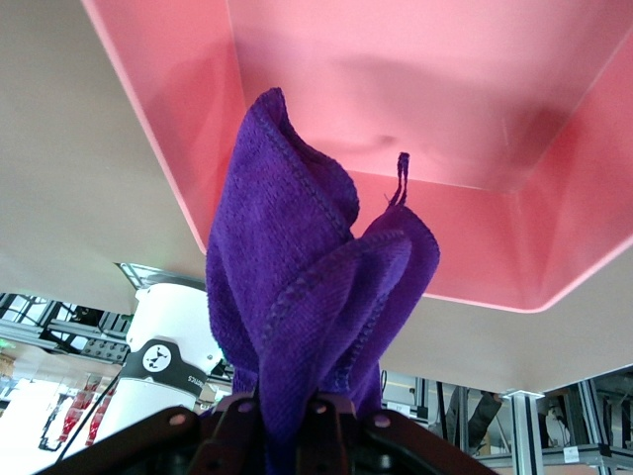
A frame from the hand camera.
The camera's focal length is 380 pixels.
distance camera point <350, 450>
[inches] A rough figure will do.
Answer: 4 in
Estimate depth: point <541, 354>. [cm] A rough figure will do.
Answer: 60 cm
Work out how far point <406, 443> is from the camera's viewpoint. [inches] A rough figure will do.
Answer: 4 in
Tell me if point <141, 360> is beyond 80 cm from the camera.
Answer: no
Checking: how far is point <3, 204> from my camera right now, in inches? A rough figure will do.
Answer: 19 in
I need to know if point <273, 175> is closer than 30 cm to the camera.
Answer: yes
